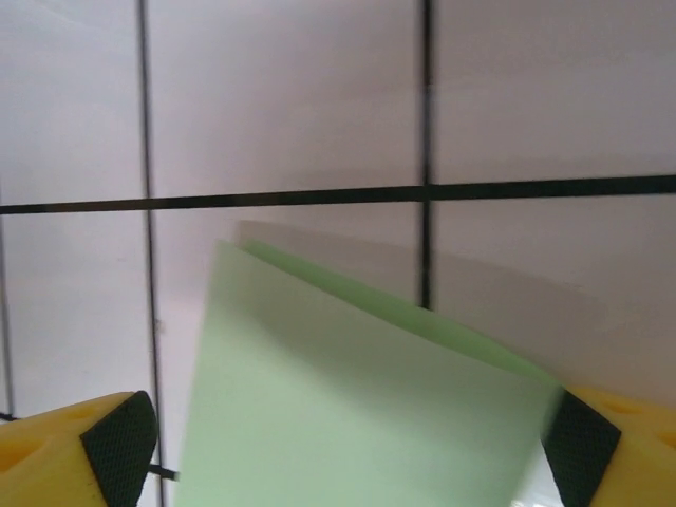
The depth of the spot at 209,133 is 134 millimetres.
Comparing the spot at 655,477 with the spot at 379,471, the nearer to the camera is the spot at 655,477.
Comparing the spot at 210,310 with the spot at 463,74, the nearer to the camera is the spot at 463,74.
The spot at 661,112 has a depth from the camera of 83 millimetres.
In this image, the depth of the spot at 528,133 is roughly 94 millimetres.
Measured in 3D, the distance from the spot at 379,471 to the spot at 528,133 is 96 millimetres.
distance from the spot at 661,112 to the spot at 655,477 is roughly 68 millimetres
